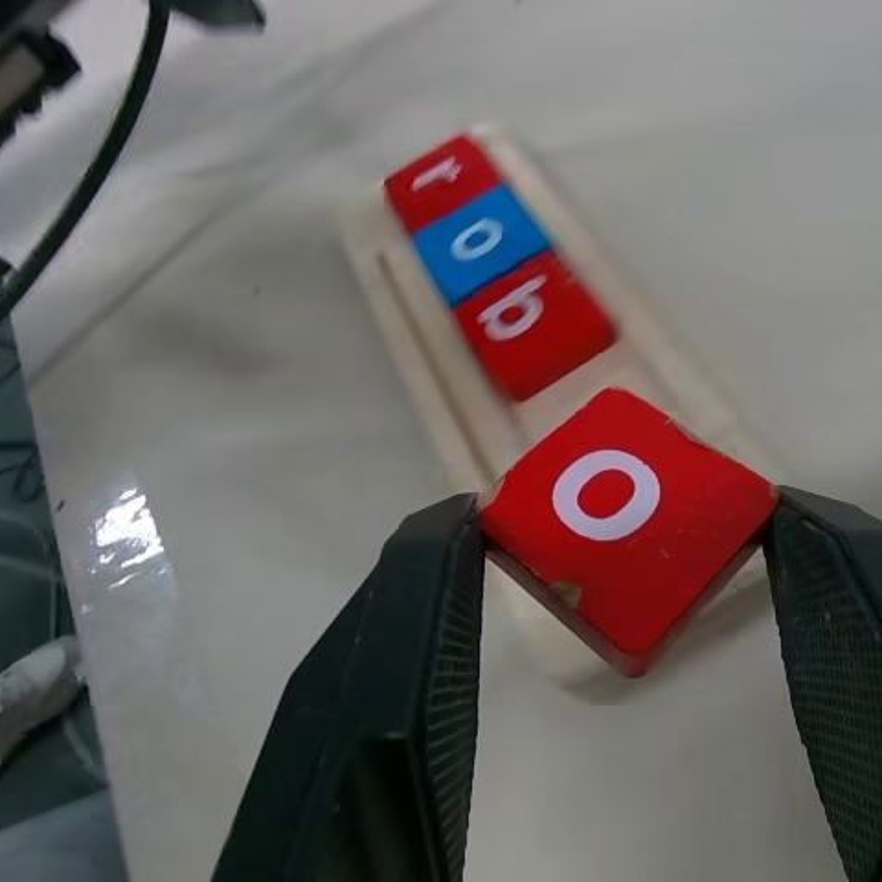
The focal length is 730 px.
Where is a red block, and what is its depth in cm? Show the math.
Location: (623, 522)
Edges: (547, 605), (695, 439)
Size in pixels = sqrt((695 - 547)^2 + (605 - 439)^2) = 222 px
Physical size: about 3.1 cm
Depth = focal length * physical size / size in pixels = 730 * 3.1 / 222 = 10.2 cm
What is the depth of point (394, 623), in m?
0.07
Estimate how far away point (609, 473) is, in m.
0.10
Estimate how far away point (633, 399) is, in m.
0.11
